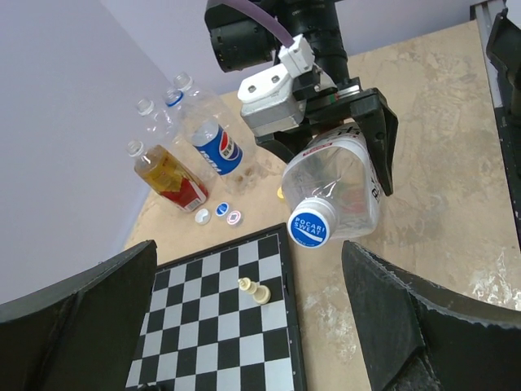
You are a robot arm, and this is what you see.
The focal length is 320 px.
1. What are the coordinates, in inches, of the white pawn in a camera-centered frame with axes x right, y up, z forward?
(-0.2, -5.1, 17.0)
